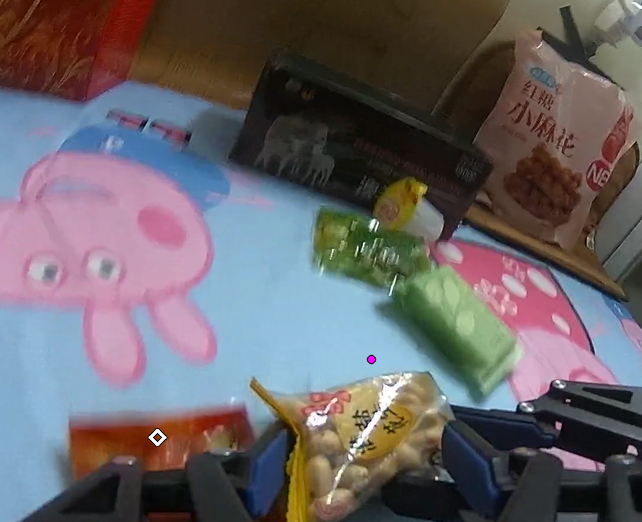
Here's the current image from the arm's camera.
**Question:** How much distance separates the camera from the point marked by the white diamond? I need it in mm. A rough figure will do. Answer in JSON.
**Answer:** {"answer_mm": 132}

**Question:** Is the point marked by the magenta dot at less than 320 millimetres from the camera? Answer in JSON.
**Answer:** {"answer": true}

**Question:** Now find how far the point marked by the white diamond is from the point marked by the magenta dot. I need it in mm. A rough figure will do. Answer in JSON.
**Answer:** {"answer_mm": 122}

